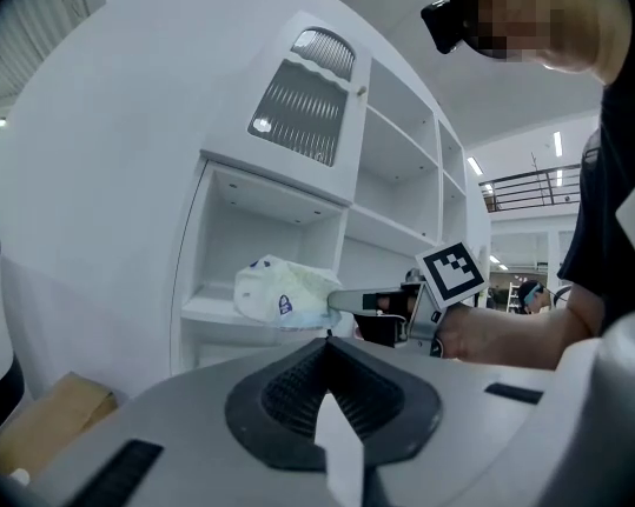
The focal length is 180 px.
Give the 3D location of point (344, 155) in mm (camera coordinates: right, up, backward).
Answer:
(57, 209, -346)

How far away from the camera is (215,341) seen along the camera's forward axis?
0.46m

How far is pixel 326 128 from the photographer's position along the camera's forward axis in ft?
1.09

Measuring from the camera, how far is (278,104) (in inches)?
11.22

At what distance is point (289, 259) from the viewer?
1.801 feet

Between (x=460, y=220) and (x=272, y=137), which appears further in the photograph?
(x=460, y=220)

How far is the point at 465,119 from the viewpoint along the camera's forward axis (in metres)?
2.97

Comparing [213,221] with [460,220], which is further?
[460,220]

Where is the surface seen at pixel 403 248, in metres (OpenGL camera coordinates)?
(0.351, 0.018, -0.683)

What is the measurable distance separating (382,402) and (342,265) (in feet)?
1.96

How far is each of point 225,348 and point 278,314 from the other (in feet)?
1.37

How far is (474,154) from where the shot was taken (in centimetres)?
352.4

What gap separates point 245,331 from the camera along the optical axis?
1.637ft

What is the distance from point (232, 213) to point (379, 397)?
0.52m

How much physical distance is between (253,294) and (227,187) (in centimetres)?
23.8

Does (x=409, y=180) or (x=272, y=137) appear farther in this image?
(x=409, y=180)

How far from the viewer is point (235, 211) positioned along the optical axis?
1.557 feet

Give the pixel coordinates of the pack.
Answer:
(280,293)
